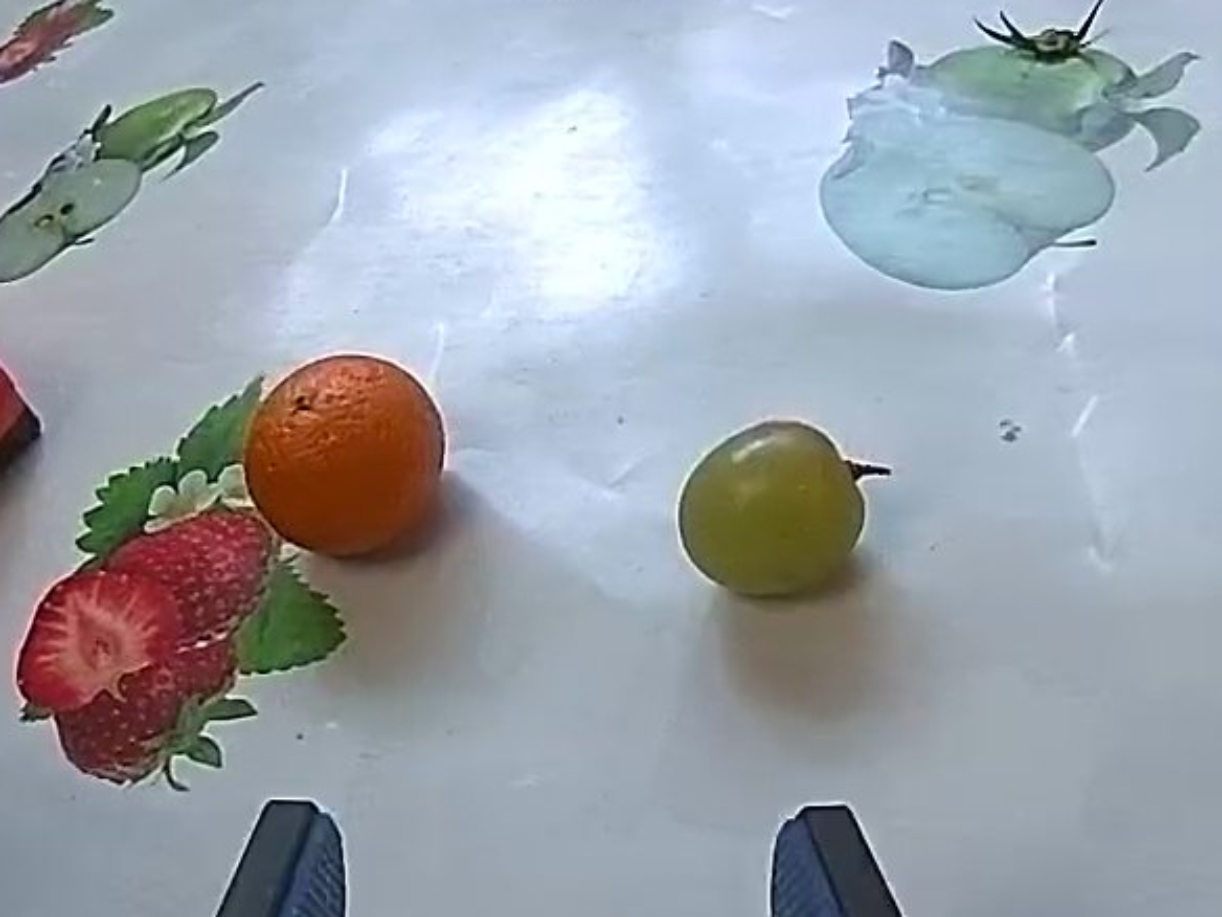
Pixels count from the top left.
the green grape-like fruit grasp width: 1.1 in.
